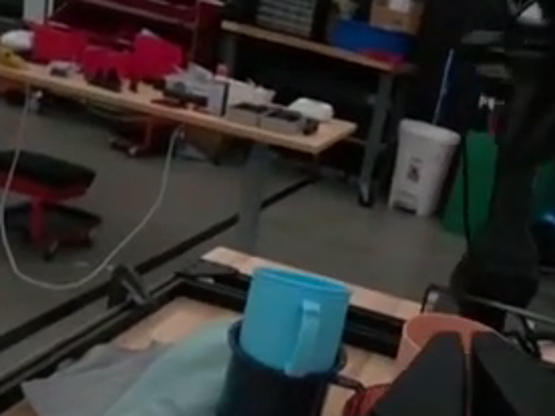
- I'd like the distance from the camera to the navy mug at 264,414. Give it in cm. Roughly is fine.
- 53 centimetres, roughly.
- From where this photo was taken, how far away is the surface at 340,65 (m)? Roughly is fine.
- Depth: 4.84 metres.
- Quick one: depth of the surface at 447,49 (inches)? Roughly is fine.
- Roughly 187 inches from the viewpoint.
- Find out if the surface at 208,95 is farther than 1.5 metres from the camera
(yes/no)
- Yes.
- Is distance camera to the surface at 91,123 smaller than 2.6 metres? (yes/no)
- No.
